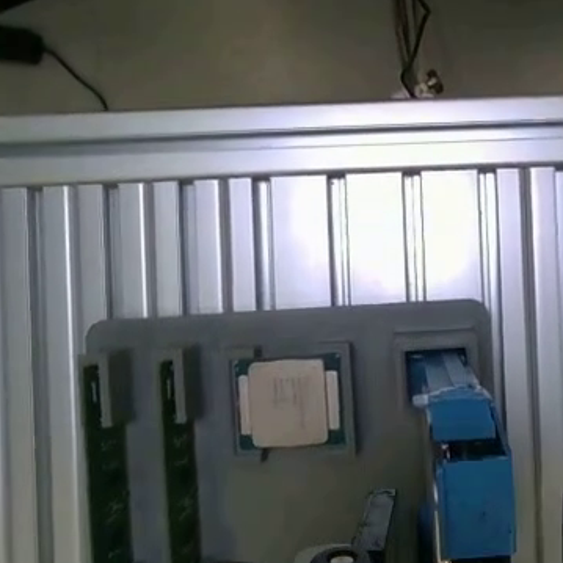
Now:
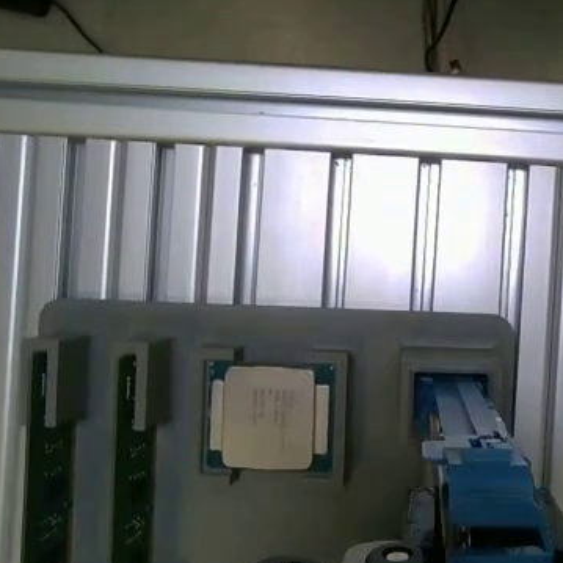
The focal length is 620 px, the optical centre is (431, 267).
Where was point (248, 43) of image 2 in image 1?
[234, 70]
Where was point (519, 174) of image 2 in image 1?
[489, 178]
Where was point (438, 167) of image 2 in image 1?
[419, 178]
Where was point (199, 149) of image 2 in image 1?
[215, 183]
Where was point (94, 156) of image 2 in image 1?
[126, 197]
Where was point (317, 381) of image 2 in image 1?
[326, 368]
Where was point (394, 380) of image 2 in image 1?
[390, 360]
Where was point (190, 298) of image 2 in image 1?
[219, 309]
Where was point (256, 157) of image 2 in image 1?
[263, 185]
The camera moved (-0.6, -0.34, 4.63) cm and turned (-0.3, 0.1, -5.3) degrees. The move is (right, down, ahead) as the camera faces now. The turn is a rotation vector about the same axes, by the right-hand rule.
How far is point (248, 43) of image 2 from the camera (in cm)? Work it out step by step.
In image 1: (234, 70)
Lens distortion: small
Corrected for the turn = (234, 70) rotated by (0.3, -0.1, 5.3) degrees = (252, 49)
Parallax in y = 49 − 43 = 6 px, too small to triangulate
Estimated depth ≈ 111.7 cm
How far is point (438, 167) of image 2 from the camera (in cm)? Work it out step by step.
In image 1: (419, 178)
Lens distortion: small
Corrected for the turn = (419, 178) rotated by (0.3, -0.1, 5.3) degrees = (426, 174)
Parallax in x = 426 − 438 = -12 px
Pixels from centre = 426 − 431 = -5 px
Depth = (focal length × move right − pixels from centre × move ahead) / parallax = (620 × (-0.6) − (-5) × 4.63) / (-12) = (-372 − (-23.15)) / (-12) = -348.85 / (-12) = 29.1 cm
